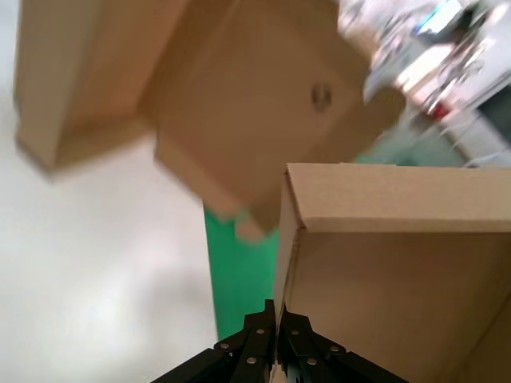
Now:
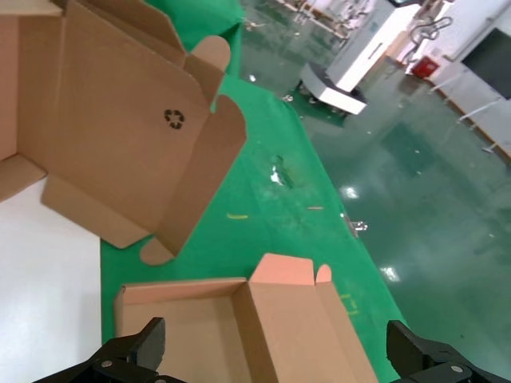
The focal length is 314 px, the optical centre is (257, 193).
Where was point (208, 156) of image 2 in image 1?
[344, 141]
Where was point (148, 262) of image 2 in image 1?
[241, 239]
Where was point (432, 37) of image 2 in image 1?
[460, 79]
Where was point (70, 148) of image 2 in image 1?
[193, 115]
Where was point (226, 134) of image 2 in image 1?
[373, 121]
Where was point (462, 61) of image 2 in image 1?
[478, 108]
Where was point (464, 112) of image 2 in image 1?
[472, 157]
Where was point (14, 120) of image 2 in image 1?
[146, 78]
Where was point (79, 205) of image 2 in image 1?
[184, 172]
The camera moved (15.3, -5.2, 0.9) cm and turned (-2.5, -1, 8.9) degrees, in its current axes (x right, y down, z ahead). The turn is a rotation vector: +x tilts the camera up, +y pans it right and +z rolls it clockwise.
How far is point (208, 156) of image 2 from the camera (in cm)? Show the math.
Same point in image 1: (344, 141)
Lens distortion: small
With the camera's turn undone = (344, 141) rotated by (2.5, 1, -8.9) degrees = (340, 113)
Shift in x = 340 - 208 = 132 px
Pixels from centre = 340 - 257 = 83 px
Depth = (focal length * move right - pixels from centre * move ahead) / shift = (314 * 15.3 - 83 * 0.9) / 132 = (4804.2 - 74.7) / 132 = 4729.5 / 132 = 35.8 cm
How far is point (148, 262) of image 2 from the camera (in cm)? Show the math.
Same point in image 1: (241, 239)
Lens distortion: small
With the camera's turn undone = (241, 239) rotated by (2.5, 1, -8.9) degrees = (253, 227)
Shift in x = 253 - 148 = 105 px
Pixels from centre = 253 - 257 = -4 px
Depth = (focal length * move right - pixels from centre * move ahead) / shift = (314 * 15.3 - (-4) * 0.9) / 105 = (4804.2 - (-3.6)) / 105 = 4807.8 / 105 = 45.8 cm
